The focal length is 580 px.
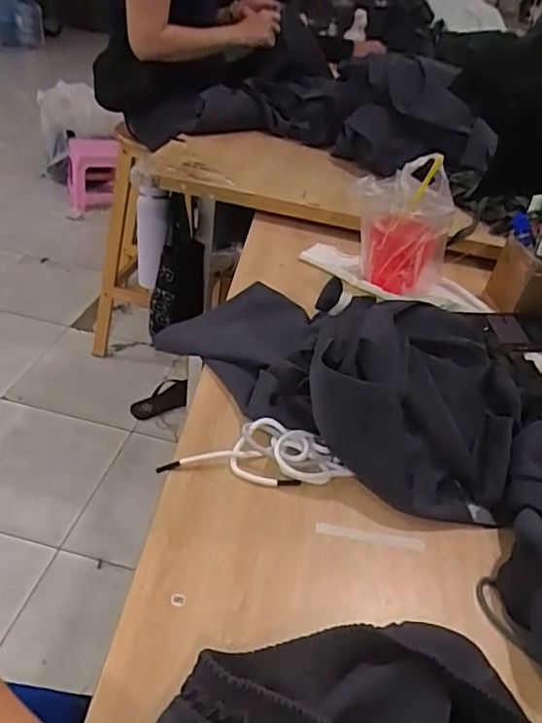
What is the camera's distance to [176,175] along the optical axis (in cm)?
101.5

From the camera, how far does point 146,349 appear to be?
1.895 metres

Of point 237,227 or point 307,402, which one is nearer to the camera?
point 307,402

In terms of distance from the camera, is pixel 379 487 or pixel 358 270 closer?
pixel 379 487

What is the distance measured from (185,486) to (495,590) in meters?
0.288

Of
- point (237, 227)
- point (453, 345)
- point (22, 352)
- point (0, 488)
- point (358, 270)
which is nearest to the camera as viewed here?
point (453, 345)

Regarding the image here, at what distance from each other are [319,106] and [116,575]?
1.156 m

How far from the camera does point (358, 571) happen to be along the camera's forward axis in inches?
19.25

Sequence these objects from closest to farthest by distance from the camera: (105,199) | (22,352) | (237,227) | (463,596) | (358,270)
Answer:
(463,596) < (358,270) < (237,227) < (22,352) < (105,199)

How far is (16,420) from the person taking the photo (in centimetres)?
160.1

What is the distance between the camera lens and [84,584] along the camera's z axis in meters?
1.279

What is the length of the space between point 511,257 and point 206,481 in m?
0.619

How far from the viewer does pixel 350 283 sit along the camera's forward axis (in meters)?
0.875

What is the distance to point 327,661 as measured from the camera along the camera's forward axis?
1.295 ft

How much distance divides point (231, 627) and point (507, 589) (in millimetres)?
233

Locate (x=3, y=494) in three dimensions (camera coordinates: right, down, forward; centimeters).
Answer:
(-66.4, 32.9, 143.0)

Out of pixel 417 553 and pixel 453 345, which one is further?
pixel 453 345

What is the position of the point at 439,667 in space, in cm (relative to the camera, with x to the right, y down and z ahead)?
(11.1, 20.0, 37.8)

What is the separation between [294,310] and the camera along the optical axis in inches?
29.90

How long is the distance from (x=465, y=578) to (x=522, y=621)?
52mm

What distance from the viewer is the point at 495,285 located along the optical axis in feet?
3.092

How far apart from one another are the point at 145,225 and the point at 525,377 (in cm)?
93.9

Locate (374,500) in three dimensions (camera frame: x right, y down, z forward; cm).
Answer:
(9.9, 13.3, 55.1)
